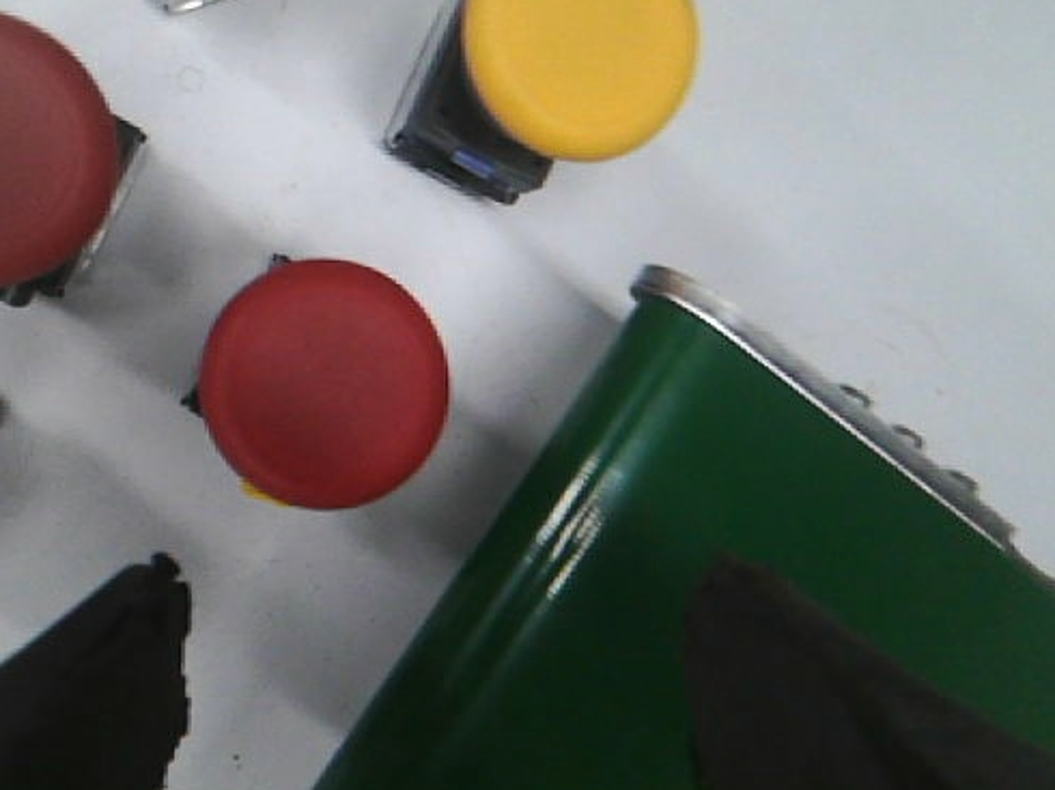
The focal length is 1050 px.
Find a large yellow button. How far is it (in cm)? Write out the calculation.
Position in the image: (580, 18)
Edges: (463, 40), (696, 40)
Apparent size = 696 − 463 = 233 px
Physical size ≈ 3.8 cm
Distance = focal length × physical size ÷ apparent size = 1050 × 3.8 ÷ 233 = 17.1 cm
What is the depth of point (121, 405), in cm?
22.7
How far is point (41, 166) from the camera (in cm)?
14.8
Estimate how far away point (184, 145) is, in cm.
22.4
